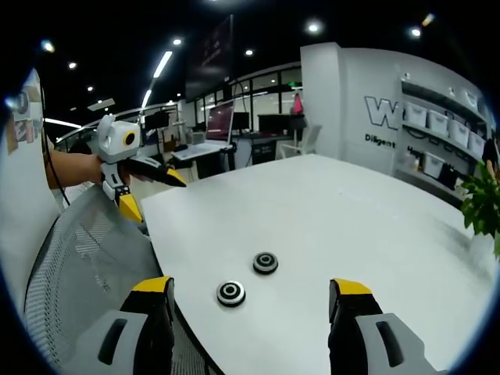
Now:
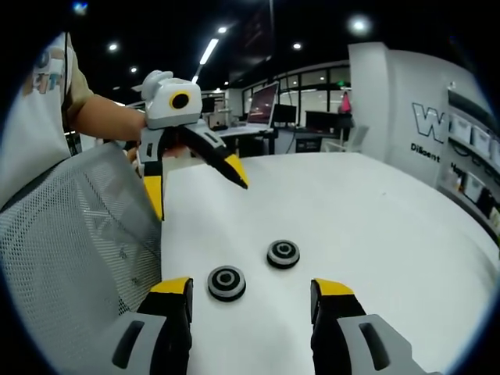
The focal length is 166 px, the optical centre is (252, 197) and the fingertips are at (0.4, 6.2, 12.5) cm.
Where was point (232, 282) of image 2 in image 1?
[235, 292]
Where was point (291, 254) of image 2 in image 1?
[272, 262]
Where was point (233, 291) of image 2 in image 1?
[237, 298]
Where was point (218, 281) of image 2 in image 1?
[224, 293]
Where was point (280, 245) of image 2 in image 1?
[262, 257]
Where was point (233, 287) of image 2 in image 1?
[236, 296]
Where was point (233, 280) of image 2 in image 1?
[236, 290]
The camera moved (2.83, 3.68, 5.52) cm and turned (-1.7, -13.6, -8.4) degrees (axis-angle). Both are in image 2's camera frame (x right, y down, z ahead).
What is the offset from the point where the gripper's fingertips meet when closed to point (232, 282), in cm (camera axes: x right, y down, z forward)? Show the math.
Match in image 1: (235, 292)
Lens distortion: too large to triangulate
Estimated depth ≈ 16.0 cm
Right of the camera ≈ -2.1 cm
Down from the camera ≈ 9.1 cm
Offset = (right, down, depth) - fingertips = (-2.1, 9.1, 16.0) - (0.4, 6.2, 12.5) = (-2.5, 2.9, 3.5) cm
Between the fingers? no
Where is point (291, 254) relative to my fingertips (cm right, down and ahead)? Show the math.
Match in image 1: (272, 262)
Lens distortion: too large to triangulate
Estimated depth ≈ 19.8 cm
Right of the camera ≈ 5.0 cm
Down from the camera ≈ 7.2 cm
Offset = (right, down, depth) - fingertips = (5.0, 7.2, 19.8) - (0.4, 6.2, 12.5) = (4.6, 1.0, 7.3) cm
Between the fingers? no
